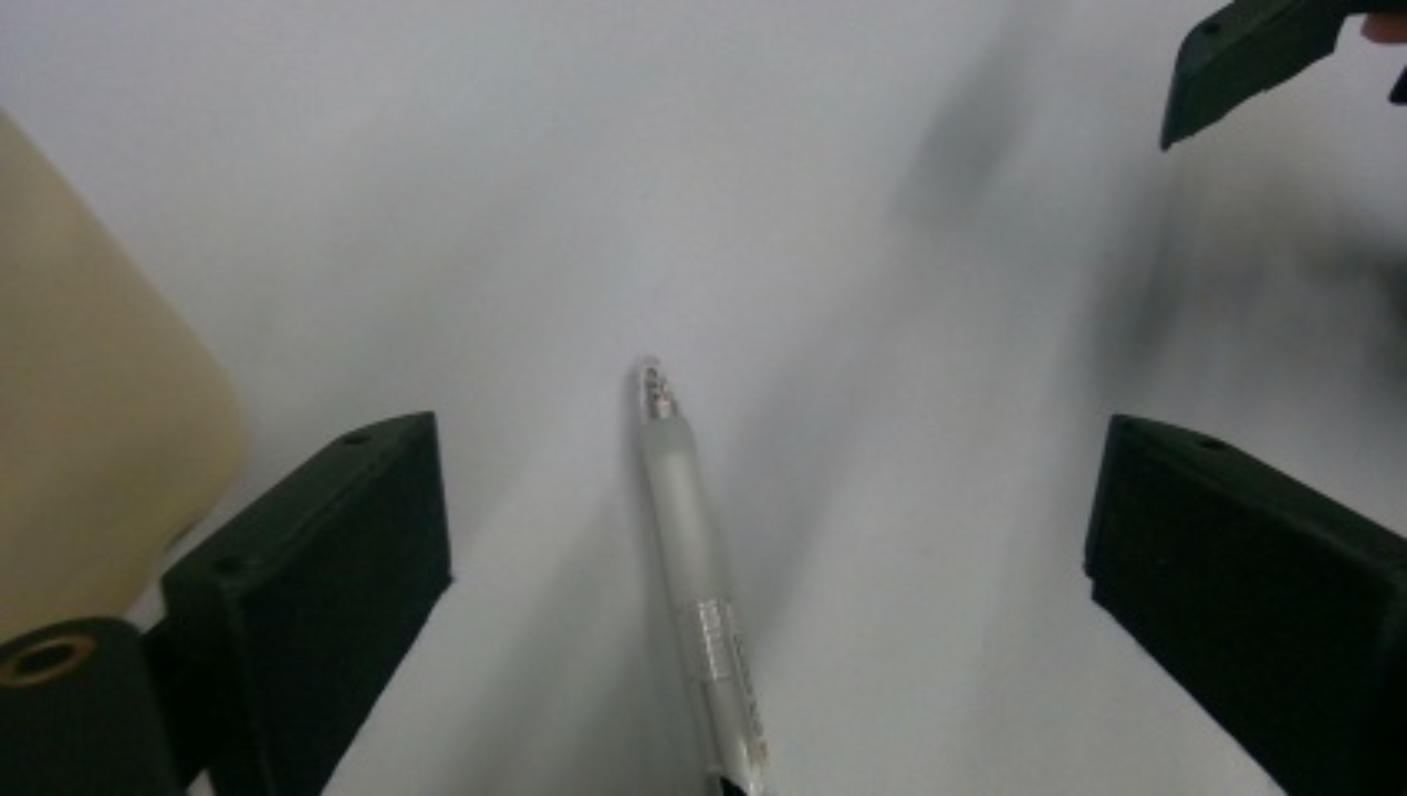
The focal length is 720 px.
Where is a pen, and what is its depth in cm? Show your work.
Pixel: (691, 562)
Endpoints: (668, 584), (726, 572)
Size in pixels = √((726 − 668)² + (584 − 572)²) = 59 px
Real size ≈ 1.2 cm
Depth = focal length × real size ÷ size in pixels = 720 × 1.2 ÷ 59 = 14.6 cm
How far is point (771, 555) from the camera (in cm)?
15.8
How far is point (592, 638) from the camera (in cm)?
14.4
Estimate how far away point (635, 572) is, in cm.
15.1
